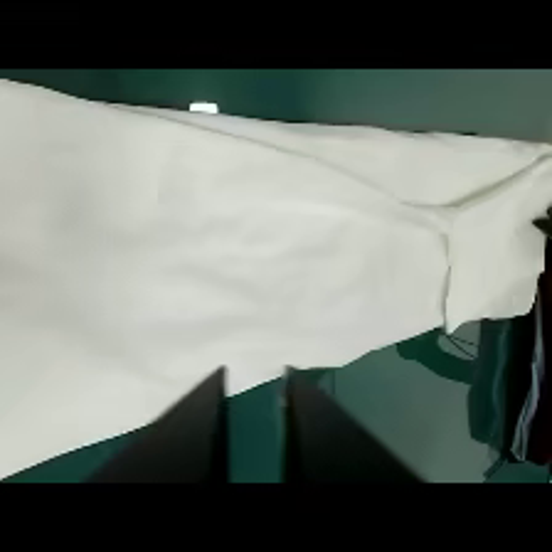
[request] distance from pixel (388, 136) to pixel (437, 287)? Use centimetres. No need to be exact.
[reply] 18 cm
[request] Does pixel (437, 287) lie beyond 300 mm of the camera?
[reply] Yes
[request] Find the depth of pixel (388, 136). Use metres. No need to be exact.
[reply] 0.44 m
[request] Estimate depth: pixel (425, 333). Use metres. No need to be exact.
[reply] 0.56 m
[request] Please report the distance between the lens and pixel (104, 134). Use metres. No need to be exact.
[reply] 0.28 m
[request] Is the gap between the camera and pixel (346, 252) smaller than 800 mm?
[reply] Yes
